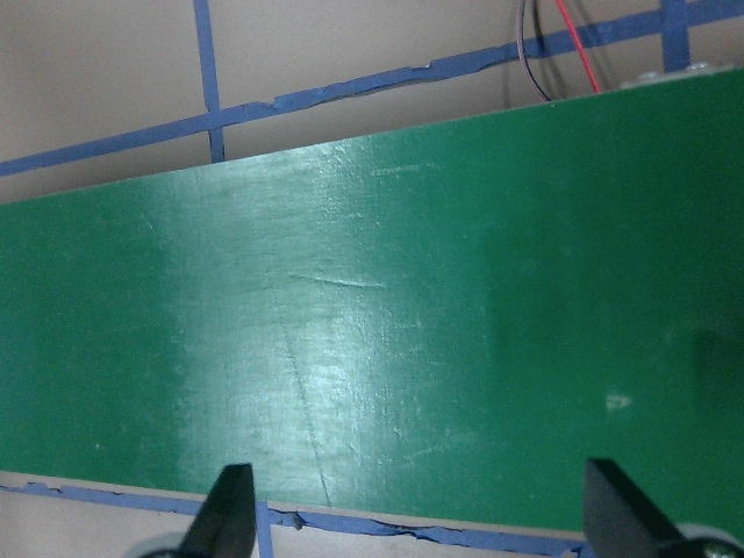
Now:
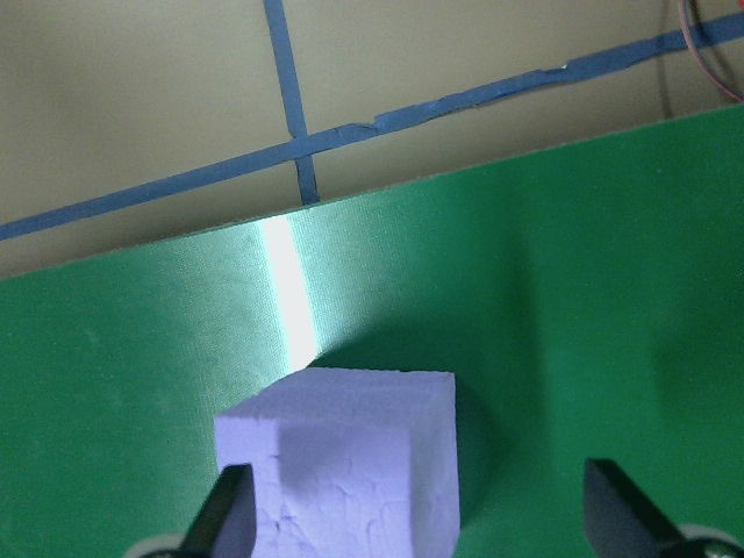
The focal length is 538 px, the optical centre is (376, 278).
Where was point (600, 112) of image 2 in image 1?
[454, 108]
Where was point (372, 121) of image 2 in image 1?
[272, 101]
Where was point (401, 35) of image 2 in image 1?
[300, 27]
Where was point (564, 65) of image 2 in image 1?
[428, 65]
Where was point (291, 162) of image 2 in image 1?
[205, 132]
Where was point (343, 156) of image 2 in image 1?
[247, 130]
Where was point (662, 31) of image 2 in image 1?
[509, 41]
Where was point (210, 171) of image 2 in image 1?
[142, 135]
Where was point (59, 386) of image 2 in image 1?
out of view
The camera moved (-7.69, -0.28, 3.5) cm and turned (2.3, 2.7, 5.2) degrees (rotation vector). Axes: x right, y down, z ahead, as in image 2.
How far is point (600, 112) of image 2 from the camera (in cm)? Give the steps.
Match in image 1: (454, 108)
Lens distortion: small
Without the rotation = (454, 108) rotated by (-2.3, -2.7, -5.2) degrees = (413, 127)
Shift in x = 413 − 600 = -187 px
Pixels from centre = 413 − 376 = 37 px
Depth = (focal length × move right − pixels from centre × move ahead) ÷ shift = (538 × (-7.69) − 37 × 3.5) ÷ (-187) = (-4137.22 − 129.5) ÷ (-187) = -4266.72 ÷ (-187) = 22.8 cm
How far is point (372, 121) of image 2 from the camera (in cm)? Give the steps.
Match in image 1: (272, 101)
Lens distortion: small
Without the rotation = (272, 101) rotated by (-2.3, -2.7, -5.2) degrees = (232, 134)
Shift in x = 232 − 372 = -140 px
Pixels from centre = 232 − 376 = -144 px
Depth = (focal length × move right − pixels from centre × move ahead) ÷ shift = (538 × (-7.69) − (-144) × 3.5) ÷ (-140) = (-4137.22 − (-504)) ÷ (-140) = -3633.22 ÷ (-140) = 26.0 cm
